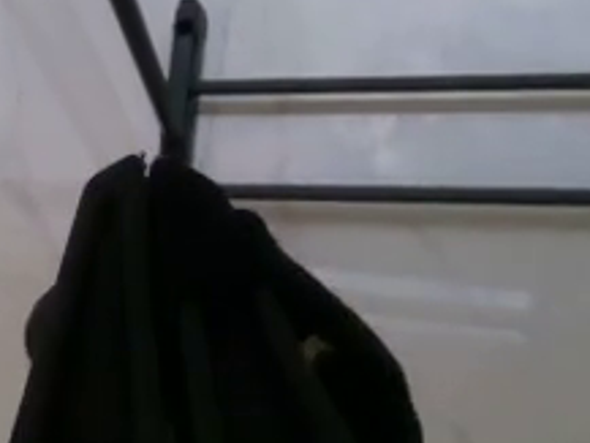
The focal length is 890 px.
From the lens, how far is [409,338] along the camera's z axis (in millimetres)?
998

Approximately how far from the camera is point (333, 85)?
1100mm

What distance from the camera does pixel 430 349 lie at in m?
0.994

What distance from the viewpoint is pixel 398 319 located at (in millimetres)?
1008

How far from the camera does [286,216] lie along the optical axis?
3.459 feet

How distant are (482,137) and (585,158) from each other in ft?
0.349

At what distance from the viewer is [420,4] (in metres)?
1.155

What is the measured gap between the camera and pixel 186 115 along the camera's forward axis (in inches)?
42.70

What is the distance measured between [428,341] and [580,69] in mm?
367

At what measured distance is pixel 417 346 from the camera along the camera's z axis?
995 millimetres

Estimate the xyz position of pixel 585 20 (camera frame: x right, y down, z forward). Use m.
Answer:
(0.324, -0.233, 1.135)

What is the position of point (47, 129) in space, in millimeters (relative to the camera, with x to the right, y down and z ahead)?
(-320, -120, 1116)

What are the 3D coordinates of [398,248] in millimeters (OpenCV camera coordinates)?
(106, 31, 1038)

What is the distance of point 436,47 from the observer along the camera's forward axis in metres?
1.133
